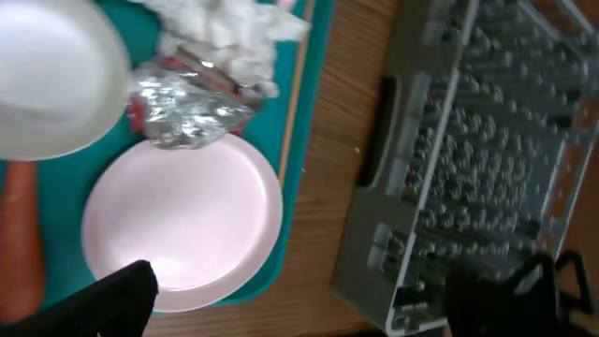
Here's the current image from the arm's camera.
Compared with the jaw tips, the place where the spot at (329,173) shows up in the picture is higher.
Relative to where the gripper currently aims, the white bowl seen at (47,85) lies 0.194 m left and 0.028 m up.
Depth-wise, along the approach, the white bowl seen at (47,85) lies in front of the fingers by 0.164 m.
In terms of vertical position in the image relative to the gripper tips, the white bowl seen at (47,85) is further up.
